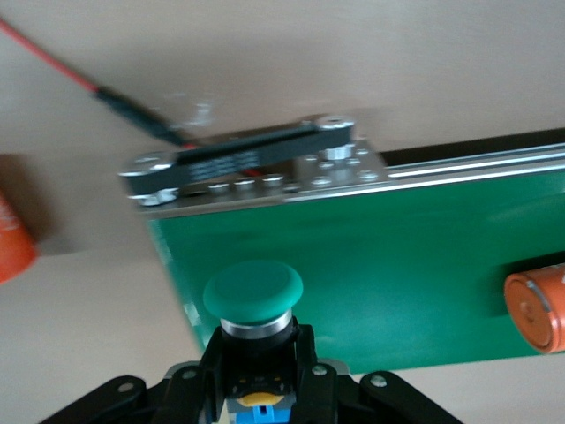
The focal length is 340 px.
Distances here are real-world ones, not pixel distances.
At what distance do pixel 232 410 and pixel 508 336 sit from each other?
7.71 inches

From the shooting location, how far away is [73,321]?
314 mm

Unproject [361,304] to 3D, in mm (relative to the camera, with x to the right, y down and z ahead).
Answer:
(47, 55, 212)

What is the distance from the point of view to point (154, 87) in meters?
0.210

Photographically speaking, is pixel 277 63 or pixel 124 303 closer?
pixel 277 63

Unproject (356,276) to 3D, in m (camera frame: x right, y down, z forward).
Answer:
(0.042, 0.035, 0.200)

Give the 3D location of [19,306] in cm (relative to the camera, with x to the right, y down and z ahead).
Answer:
(-23.7, 8.1, 30.3)

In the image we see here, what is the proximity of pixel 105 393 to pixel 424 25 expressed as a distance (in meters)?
0.231

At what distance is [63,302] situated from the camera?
0.990 feet

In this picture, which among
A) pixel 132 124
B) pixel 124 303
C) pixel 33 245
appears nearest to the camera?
pixel 132 124

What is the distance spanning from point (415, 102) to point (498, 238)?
0.096 metres

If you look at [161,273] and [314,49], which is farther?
[161,273]

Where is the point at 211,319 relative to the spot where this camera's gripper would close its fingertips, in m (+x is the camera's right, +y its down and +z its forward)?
(-0.038, 0.005, 0.057)

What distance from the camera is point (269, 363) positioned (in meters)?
0.137

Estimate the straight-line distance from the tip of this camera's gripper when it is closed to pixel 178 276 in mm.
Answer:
71

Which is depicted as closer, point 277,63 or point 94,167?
point 277,63

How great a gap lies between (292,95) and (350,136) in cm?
4.9

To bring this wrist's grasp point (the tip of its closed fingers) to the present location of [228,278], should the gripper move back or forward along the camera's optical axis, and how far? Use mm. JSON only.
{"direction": "back", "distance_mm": 20}

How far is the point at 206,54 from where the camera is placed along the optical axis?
0.200m

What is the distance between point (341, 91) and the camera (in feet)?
0.698

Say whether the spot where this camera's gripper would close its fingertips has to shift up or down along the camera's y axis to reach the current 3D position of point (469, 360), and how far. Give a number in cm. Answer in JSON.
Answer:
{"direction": "down", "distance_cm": 4.0}

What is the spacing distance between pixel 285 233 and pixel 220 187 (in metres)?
0.043

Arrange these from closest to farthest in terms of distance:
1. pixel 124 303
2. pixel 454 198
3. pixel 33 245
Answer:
pixel 454 198, pixel 33 245, pixel 124 303

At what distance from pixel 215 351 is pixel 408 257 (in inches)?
4.62

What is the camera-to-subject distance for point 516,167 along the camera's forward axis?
0.566ft

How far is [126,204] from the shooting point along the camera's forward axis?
0.252m

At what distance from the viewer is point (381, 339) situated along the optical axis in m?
0.227
